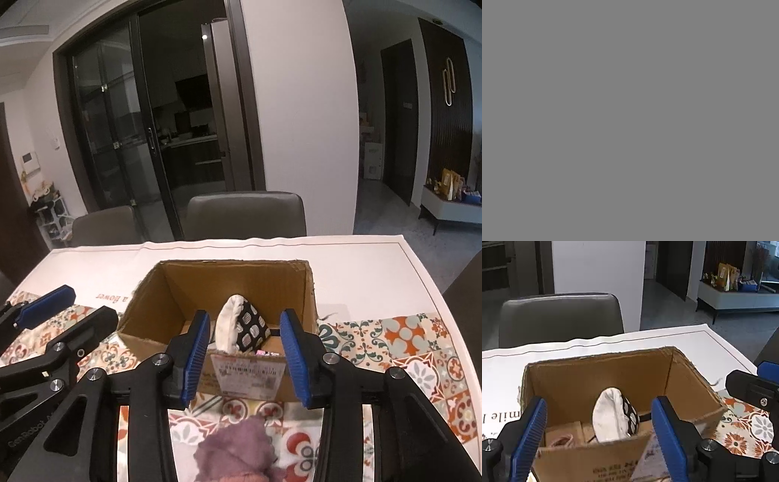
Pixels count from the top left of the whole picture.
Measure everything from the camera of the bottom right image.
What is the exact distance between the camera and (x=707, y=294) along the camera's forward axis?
2.41m

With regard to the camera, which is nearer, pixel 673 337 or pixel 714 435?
pixel 714 435

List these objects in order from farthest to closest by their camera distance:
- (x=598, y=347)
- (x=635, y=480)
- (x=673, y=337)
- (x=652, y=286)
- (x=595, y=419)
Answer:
(x=652, y=286) → (x=673, y=337) → (x=598, y=347) → (x=595, y=419) → (x=635, y=480)

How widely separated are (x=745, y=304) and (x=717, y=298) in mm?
451

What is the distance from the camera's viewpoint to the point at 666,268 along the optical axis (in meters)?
3.30

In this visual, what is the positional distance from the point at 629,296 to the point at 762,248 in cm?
198.1

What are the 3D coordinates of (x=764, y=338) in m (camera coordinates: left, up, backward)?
(-1.510, 0.223, -2.260)

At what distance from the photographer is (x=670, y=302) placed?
2.90 meters

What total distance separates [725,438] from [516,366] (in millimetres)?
499

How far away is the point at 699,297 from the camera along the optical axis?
2.57 metres

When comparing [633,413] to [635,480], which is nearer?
[635,480]

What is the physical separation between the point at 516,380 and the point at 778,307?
328.3 cm

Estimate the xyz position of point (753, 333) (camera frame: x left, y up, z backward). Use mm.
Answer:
(-1392, 284, -2331)

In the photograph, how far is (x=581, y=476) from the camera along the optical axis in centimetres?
24.5

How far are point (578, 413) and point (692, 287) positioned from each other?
2.70 metres

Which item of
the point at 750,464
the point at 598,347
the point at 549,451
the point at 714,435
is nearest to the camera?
the point at 750,464

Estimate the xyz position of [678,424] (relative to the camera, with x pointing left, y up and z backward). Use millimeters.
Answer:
(-22, -28, -98)

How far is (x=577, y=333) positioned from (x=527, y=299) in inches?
7.10

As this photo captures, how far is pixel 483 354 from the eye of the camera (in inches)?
21.39

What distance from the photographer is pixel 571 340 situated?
0.64 m

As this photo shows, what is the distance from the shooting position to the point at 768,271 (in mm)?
2684

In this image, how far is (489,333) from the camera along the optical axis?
74.82 inches

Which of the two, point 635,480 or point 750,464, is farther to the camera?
point 635,480
